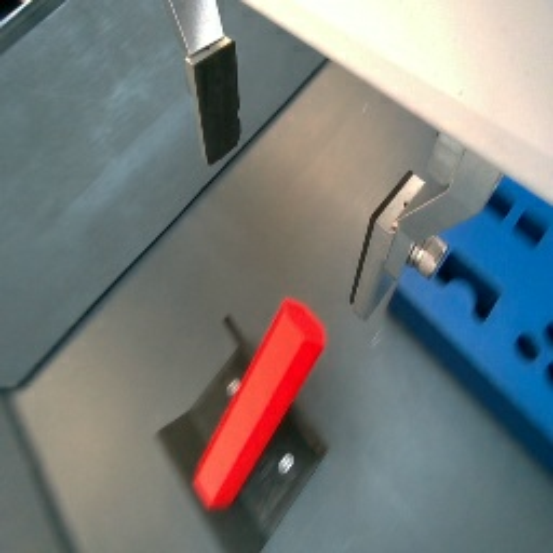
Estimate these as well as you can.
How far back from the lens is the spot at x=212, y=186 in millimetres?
About 434 mm.
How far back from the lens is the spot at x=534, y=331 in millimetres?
About 289 mm.
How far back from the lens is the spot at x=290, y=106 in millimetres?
About 460 mm.
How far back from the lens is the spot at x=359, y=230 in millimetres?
About 393 mm.
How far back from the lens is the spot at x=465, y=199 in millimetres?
About 90 mm.
